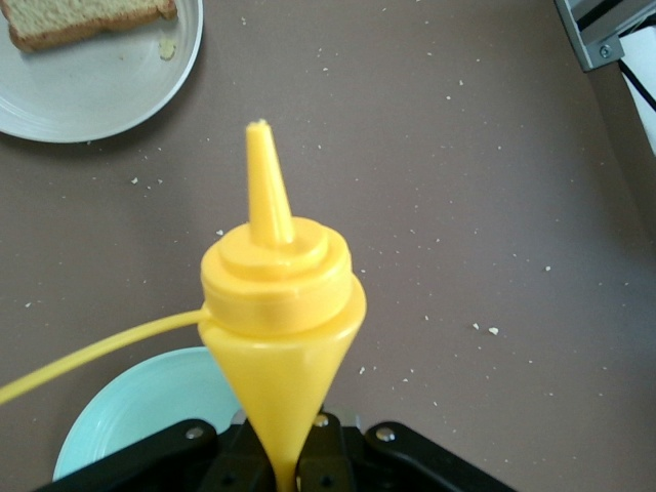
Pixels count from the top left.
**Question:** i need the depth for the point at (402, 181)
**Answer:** 34.1 cm

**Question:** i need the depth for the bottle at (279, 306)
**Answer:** 10.1 cm

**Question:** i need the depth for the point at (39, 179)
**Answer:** 29.5 cm

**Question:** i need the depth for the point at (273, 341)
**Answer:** 10.2 cm

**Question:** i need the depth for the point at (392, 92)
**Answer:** 34.3 cm

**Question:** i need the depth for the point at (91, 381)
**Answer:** 29.4 cm

